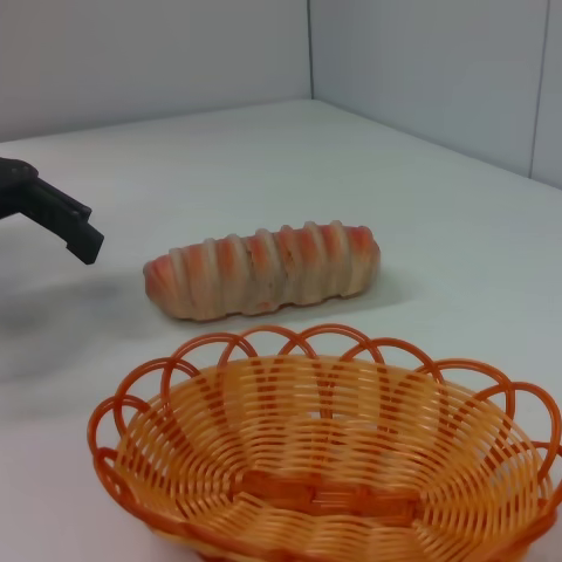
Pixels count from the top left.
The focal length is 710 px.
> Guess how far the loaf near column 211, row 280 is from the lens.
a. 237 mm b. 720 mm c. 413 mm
c. 413 mm
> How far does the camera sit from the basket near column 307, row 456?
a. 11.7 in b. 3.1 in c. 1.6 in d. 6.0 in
a. 11.7 in
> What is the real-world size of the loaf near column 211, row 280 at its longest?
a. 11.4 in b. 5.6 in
b. 5.6 in
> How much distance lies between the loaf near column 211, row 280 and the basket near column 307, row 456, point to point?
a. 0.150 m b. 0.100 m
a. 0.150 m
